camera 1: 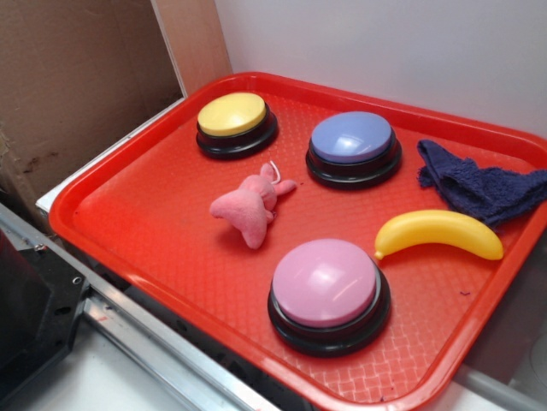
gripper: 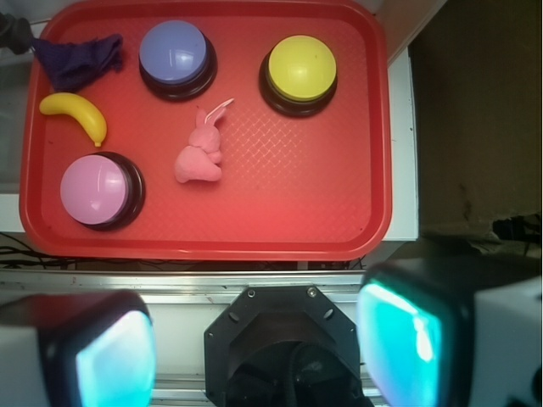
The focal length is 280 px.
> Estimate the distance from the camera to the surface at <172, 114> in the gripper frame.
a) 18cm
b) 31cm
b)
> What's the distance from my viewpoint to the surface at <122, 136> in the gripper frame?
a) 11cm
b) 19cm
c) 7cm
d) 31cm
d)
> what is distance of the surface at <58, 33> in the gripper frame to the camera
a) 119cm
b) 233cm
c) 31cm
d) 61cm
c)
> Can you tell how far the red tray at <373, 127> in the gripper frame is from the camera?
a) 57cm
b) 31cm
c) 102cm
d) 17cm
b)
